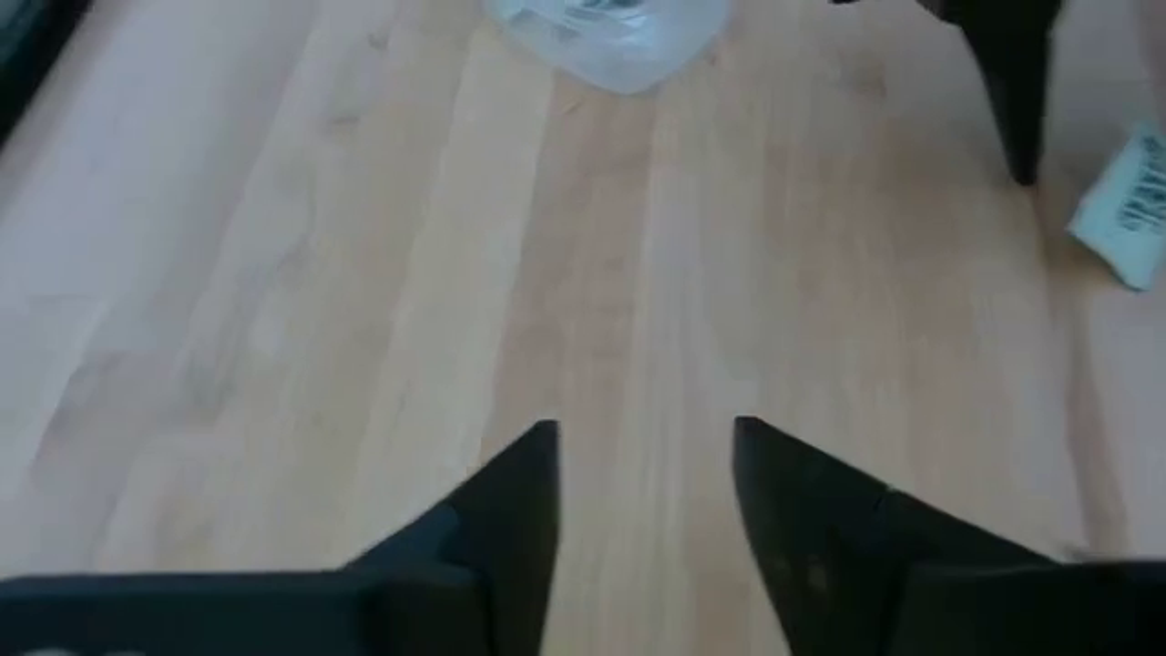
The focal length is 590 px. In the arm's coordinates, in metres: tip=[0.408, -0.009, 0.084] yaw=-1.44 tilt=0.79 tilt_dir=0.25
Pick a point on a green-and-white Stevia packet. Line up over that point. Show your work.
Green-and-white Stevia packet: pixel (1119, 221)
Where the gripper would land: (654, 508)
Gap right in the picture ≈ 0.160 m
Gap up in the picture ≈ 0.088 m
Picture right, in the arm's axes = (cos(yaw), sin(yaw)) = (cos(-1.44), sin(-1.44)) = (0.130, -0.991)
Picture up, in the arm's axes = (-sin(yaw), cos(yaw)) = (0.991, 0.130)
Move = gap right * picture right + gap up * picture up = 0.160 * (0.130, -0.991) + 0.088 * (0.991, 0.130) = (0.108, -0.147) m
New position = tip + move = (0.408, -0.009) + (0.108, -0.147) = (0.516, -0.156) m
Length of the move = sqrt(0.108^2 + (-0.147)^2) = 0.182 m
Lined up to begin with (within 0.02 m)? 0.182 >= 0.02, so no
